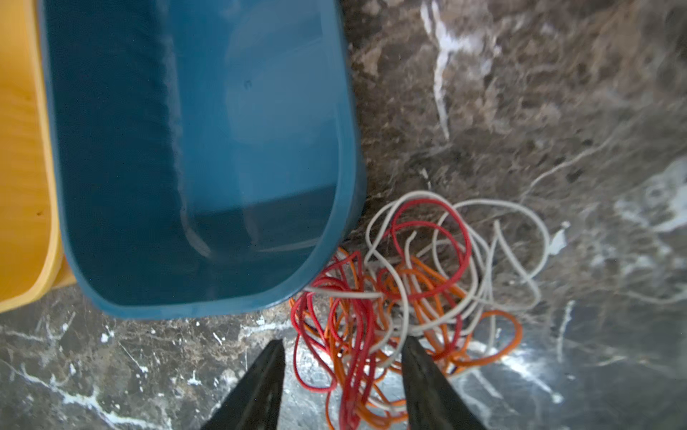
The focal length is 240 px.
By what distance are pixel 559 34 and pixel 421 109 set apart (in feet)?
0.213

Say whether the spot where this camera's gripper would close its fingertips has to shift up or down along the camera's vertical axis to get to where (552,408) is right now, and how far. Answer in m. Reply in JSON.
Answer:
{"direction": "down", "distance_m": 0.035}

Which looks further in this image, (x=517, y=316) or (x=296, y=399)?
(x=296, y=399)

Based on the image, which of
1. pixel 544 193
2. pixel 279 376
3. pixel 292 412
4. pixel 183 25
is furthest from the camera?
pixel 183 25

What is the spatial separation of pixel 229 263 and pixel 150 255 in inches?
1.77

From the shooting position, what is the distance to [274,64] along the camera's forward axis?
0.509 ft

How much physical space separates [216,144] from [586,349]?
0.232 metres

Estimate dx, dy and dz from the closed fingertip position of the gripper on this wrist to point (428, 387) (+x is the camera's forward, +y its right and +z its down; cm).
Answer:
(-2.6, 2.5, -0.4)

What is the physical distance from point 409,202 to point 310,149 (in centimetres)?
6.6

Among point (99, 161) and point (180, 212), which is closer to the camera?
point (99, 161)

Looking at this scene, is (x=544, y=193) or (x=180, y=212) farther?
(x=180, y=212)

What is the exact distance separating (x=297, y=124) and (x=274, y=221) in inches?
2.33

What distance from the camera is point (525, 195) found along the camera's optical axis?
4.51 inches

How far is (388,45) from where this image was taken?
0.135 m

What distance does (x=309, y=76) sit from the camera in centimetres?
14.7

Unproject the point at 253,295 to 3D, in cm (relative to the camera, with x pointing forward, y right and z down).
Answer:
(8.6, -3.2, 2.7)

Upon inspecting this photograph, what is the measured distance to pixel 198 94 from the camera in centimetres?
17.4

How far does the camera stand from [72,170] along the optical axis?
0.421 ft

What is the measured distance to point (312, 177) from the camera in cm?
14.6

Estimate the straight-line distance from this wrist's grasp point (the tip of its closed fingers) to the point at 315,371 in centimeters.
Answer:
7.3

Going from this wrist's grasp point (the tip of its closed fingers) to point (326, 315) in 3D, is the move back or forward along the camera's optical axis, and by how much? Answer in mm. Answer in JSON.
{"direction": "forward", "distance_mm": 54}

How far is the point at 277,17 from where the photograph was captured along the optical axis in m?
0.154

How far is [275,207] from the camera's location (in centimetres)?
15.4

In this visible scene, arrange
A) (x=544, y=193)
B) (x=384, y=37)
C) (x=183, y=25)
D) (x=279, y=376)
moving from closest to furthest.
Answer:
(x=279, y=376) → (x=544, y=193) → (x=384, y=37) → (x=183, y=25)

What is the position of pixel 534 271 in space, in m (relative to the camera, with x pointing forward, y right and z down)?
(0.113, 0.090, 0.026)

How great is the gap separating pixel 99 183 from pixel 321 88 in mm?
138

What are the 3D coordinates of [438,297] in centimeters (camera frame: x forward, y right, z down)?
(12.4, 4.9, 4.1)
